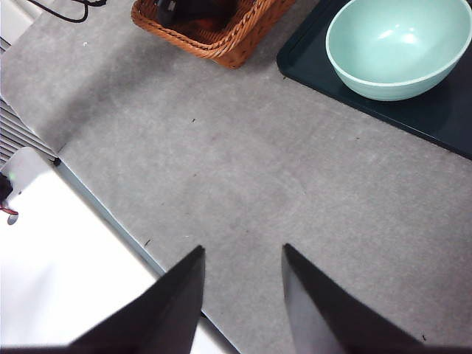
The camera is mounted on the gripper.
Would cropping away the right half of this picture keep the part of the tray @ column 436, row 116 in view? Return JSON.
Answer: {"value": "no"}
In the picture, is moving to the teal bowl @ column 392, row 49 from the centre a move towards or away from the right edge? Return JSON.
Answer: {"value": "towards"}
